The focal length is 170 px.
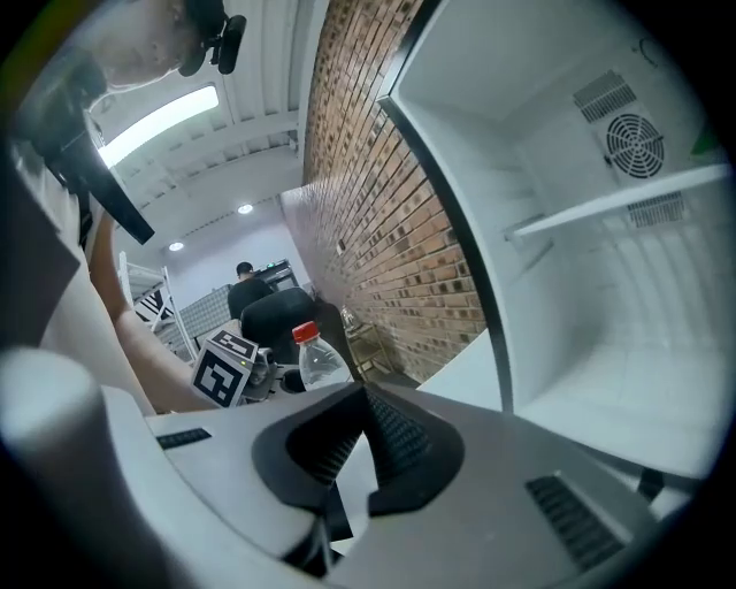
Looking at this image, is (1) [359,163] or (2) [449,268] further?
(1) [359,163]

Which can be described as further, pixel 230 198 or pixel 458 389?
pixel 230 198

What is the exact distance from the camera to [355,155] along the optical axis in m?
0.76

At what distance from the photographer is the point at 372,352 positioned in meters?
1.43

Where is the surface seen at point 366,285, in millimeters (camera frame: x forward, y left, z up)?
(1421, 1, 41)

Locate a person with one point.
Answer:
[246,288]

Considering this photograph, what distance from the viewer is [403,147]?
1.673ft

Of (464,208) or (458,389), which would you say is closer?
(464,208)

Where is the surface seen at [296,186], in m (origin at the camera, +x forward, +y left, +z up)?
(1.877, 0.870, 1.289)

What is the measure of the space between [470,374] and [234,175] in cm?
245.0

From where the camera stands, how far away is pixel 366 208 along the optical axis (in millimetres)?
915

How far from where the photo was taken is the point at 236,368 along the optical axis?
14.7 centimetres

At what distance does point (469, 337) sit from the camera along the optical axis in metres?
0.62

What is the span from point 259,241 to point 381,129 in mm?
4962

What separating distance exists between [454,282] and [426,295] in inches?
7.72

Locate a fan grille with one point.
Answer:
(634,140)

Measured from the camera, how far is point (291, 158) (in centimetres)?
155.0

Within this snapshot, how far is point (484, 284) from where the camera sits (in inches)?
5.94

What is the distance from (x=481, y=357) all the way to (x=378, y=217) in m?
0.76
